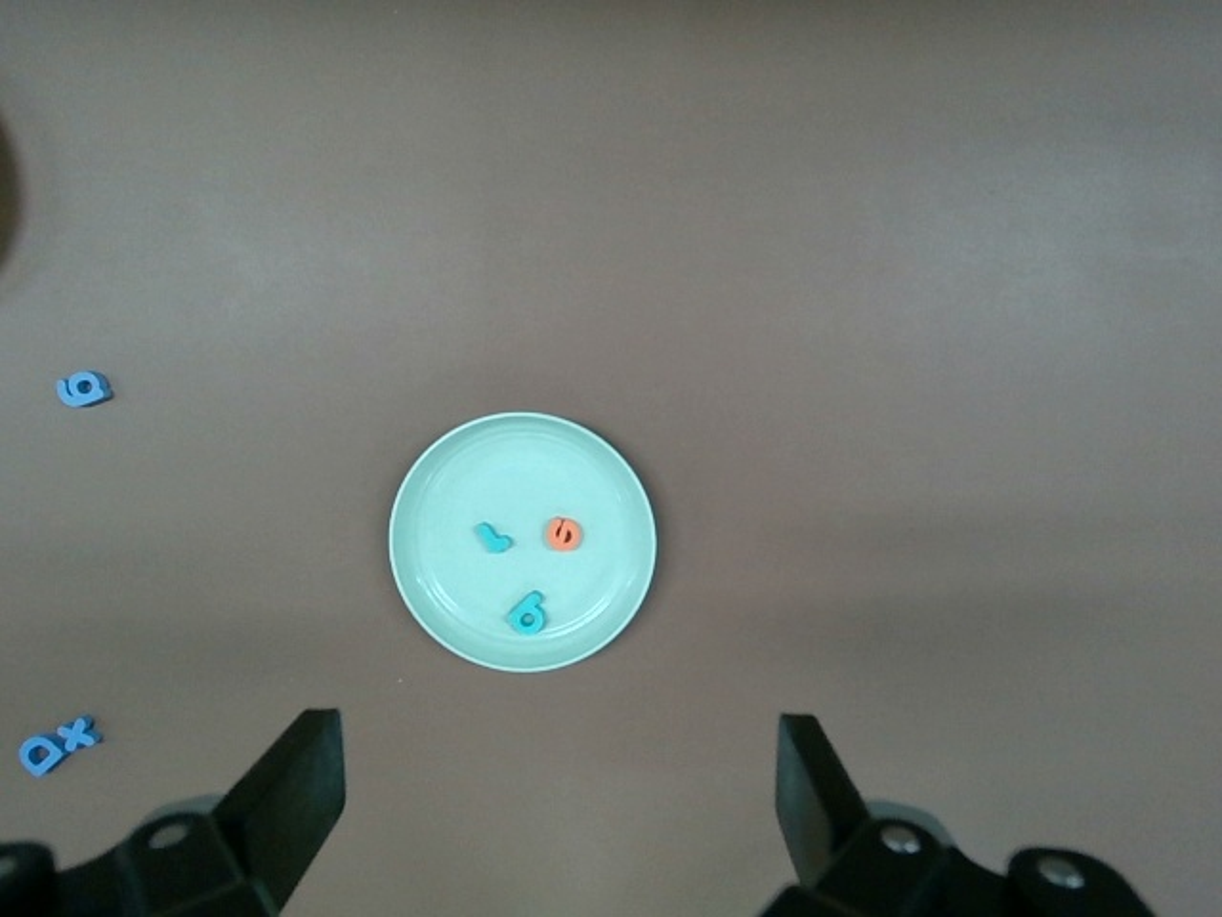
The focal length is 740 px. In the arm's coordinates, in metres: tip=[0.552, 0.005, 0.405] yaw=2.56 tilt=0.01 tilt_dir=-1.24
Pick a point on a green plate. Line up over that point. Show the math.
Green plate: at (573, 469)
Where the gripper would land: (601, 483)
Gap right in the picture ≈ -0.020 m
Gap up in the picture ≈ 0.011 m
Picture right, in the arm's axes = (cos(yaw), sin(yaw)) = (cos(2.56), sin(2.56)) = (-0.836, 0.549)
Picture up, in the arm's axes = (-sin(yaw), cos(yaw)) = (-0.549, -0.836)
Move = gap right × picture right + gap up × picture up = -0.020 × (-0.836, 0.549) + 0.011 × (-0.549, -0.836) = (0.011, -0.020) m
New position = tip + move = (0.552, 0.005) + (0.011, -0.020) = (0.563, -0.015) m
Length of the move = √(0.011² + (-0.020)²) = 0.023 m
Lined up before moving (within 0.02 m)? 0.023 ≥ 0.02, so no
